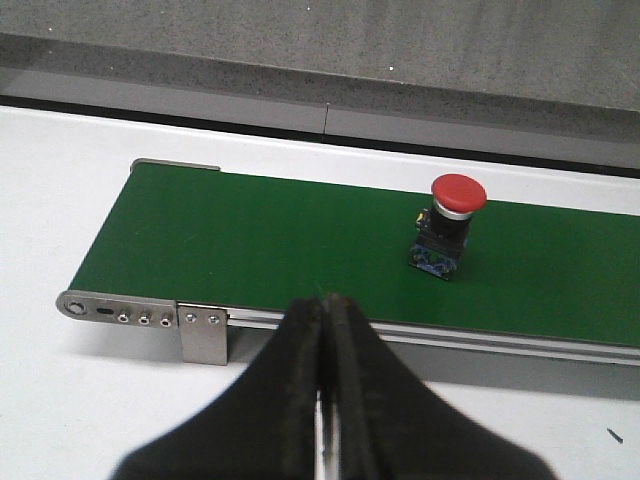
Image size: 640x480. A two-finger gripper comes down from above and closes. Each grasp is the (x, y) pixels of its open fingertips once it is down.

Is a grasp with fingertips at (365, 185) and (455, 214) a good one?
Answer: No

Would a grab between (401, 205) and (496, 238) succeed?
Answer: Yes

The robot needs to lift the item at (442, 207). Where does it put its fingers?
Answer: [[409, 206], [488, 234]]

